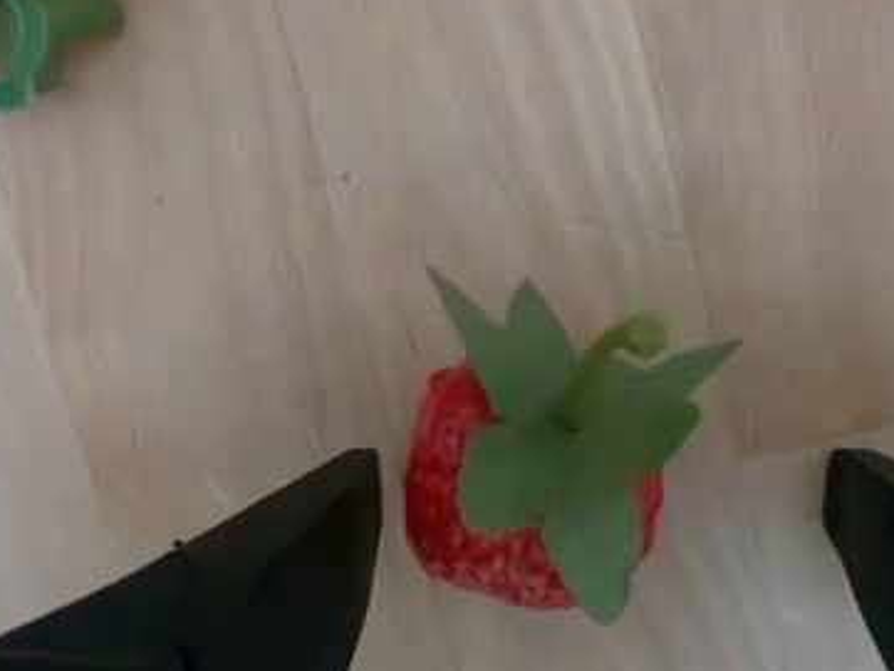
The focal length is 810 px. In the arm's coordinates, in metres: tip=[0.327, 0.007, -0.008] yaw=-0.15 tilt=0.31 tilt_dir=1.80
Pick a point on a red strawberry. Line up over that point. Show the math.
Red strawberry: at (494, 563)
Spot straight below the gripper: (605, 479)
Gap right in the picture ≈ -0.012 m
Gap up in the picture ≈ -0.007 m
Picture right, in the arm's axes = (cos(yaw), sin(yaw)) = (cos(-0.15), sin(-0.15)) = (0.989, -0.149)
Picture up, in the arm's axes = (-sin(yaw), cos(yaw)) = (0.149, 0.989)
Move = gap right · picture right + gap up · picture up = -0.012 · (0.989, -0.149) + (-0.007) · (0.149, 0.989) = (-0.013, -0.005) m
Goal = tip + move = (0.327, 0.007) + (-0.013, -0.005) = (0.314, 0.002) m
Distance to move = √((-0.013)² + (-0.005)²) = 0.014 m
Lined up before the move (within 0.02 m)? 0.014 < 0.02, so yes
